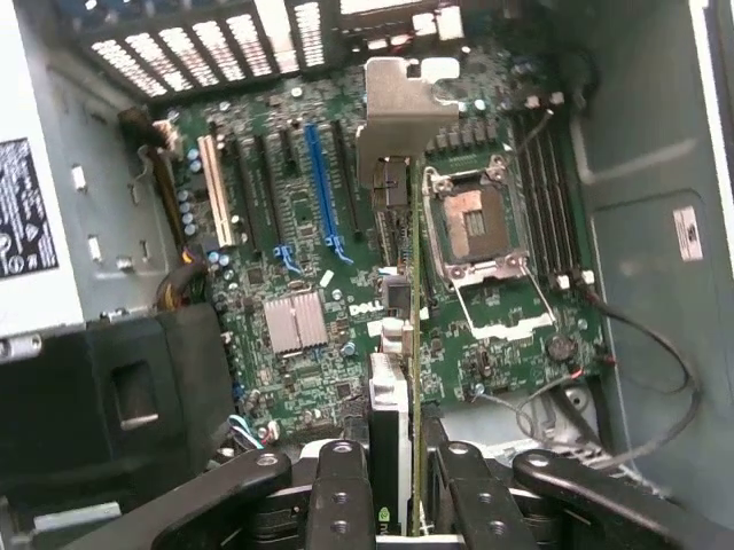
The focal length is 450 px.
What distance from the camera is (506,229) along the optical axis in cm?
36.6

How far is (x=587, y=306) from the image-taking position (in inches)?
14.72

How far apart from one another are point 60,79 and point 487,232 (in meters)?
0.30

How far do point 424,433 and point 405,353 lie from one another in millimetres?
31

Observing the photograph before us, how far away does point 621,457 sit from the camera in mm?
297

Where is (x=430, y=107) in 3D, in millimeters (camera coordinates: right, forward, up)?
(17, 117, 45)

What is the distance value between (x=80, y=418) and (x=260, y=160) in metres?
0.22

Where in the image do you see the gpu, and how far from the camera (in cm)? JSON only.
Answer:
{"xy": [393, 402], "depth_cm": 13.1}

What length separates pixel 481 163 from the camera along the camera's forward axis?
36.5cm

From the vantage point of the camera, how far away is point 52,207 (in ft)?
0.71

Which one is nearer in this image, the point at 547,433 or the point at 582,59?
the point at 582,59

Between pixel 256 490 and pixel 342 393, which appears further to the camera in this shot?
pixel 342 393

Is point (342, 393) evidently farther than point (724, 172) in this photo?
Yes

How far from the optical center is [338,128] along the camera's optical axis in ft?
1.16

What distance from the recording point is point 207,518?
0.08m

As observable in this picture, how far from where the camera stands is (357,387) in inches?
14.49

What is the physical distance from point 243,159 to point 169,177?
58 millimetres

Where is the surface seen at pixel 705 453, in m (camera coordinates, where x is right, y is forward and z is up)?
(0.217, 0.284, -0.110)
